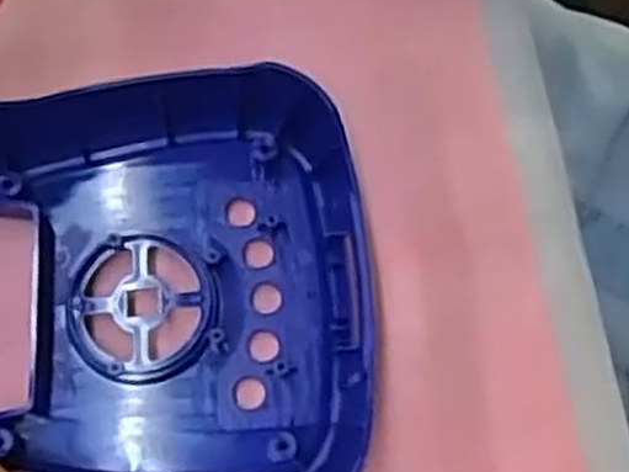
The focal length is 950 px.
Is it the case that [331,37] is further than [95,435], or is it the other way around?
[331,37]

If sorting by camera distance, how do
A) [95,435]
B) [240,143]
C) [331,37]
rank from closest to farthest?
[95,435] < [240,143] < [331,37]

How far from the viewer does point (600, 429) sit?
37.5cm

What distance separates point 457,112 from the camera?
42.9 centimetres

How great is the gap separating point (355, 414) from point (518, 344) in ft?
0.253

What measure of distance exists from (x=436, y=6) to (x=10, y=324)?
0.771ft

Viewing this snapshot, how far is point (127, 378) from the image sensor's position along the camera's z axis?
1.184 feet

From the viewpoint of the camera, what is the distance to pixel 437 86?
1.420ft

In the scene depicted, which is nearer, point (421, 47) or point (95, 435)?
point (95, 435)

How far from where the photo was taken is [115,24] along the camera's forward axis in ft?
1.385

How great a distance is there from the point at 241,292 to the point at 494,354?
0.342 ft

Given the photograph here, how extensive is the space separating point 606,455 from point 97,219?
8.51 inches

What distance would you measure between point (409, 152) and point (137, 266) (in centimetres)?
13.3

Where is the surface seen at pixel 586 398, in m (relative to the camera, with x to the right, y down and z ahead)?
(0.106, 0.063, 0.380)

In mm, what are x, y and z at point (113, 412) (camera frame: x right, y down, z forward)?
(-74, 65, 359)

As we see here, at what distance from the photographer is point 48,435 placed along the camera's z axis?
1.169 ft

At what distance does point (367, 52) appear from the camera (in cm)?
43.9

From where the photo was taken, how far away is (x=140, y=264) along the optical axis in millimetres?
368

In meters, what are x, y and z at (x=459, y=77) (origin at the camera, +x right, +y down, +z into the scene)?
(0.066, -0.073, 0.434)

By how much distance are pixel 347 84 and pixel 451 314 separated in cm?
11.6

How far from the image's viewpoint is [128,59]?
16.98 inches

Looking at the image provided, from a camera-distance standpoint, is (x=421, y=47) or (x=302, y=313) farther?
(x=421, y=47)

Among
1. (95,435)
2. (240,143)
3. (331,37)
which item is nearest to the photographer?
(95,435)
